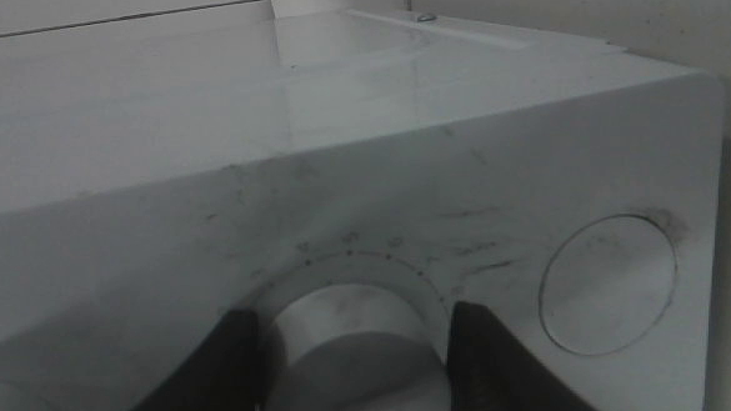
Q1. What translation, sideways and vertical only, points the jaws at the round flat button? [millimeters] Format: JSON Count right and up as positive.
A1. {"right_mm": 59, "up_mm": 1}

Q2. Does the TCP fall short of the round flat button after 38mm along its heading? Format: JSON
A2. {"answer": false}

